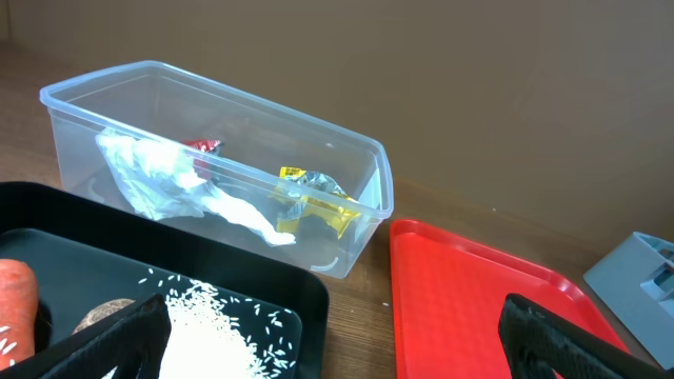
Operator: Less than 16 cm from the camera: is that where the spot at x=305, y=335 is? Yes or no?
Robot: no
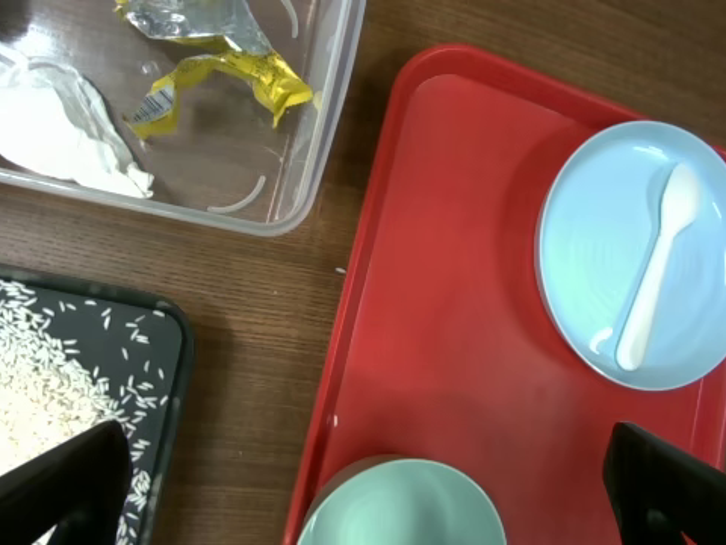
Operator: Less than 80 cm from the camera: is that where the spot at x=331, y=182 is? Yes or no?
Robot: yes
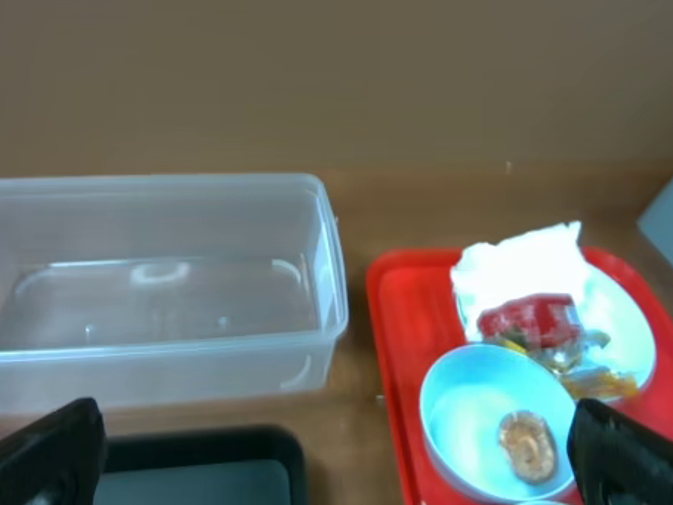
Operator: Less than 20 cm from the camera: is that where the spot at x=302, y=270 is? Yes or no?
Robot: no
